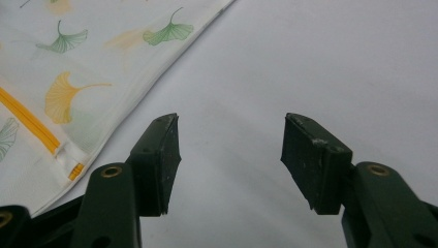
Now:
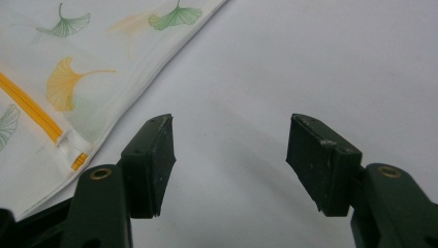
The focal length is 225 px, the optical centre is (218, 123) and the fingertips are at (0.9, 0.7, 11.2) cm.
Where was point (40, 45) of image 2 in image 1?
[39, 61]
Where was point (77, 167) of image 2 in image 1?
[74, 177]
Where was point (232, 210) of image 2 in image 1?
[225, 214]
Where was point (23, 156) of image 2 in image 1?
[21, 167]
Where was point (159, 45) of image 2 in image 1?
[153, 59]
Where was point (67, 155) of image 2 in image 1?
[64, 166]
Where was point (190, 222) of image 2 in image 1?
[183, 227]
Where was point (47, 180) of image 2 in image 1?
[44, 190]
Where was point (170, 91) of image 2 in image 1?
[164, 102]
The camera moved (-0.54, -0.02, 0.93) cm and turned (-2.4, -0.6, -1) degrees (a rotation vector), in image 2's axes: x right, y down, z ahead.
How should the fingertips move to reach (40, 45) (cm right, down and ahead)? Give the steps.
Same point in image 1: (39, 61)
Lens distortion: small
Without the rotation = (39, 61) rotated by (2.4, 0.6, 1) degrees = (42, 48)
Parallax in y = 48 - 45 = 3 px, too small to triangulate
Depth by eye ≈ 23.4 cm
Right of the camera ≈ -18.7 cm
Down from the camera ≈ -8.2 cm
From the fingertips = (right, down, depth) - fingertips = (-18.7, -8.2, 23.4) - (0.9, 0.7, 11.2) = (-19.6, -8.9, 12.2) cm
Between the fingers? no
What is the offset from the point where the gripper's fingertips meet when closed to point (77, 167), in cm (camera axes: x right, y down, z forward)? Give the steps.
Same point in image 1: (74, 177)
Lens distortion: small
Without the rotation = (74, 177) rotated by (2.4, 0.6, 1) degrees = (78, 164)
Parallax in y = 164 - 167 = -3 px, too small to triangulate
Depth by eye ≈ 16.5 cm
Right of the camera = (x - centre x) × depth / focal length = (77 - 218) × 16.5 / 225 = -10.3 cm
Down from the camera = (y - centre y) × depth / focal length = (167 - 123) × 16.5 / 225 = 3.2 cm
From the fingertips = (right, down, depth) - fingertips = (-10.3, 3.2, 16.5) - (0.9, 0.7, 11.2) = (-11.2, 2.5, 5.3) cm
Between the fingers? no
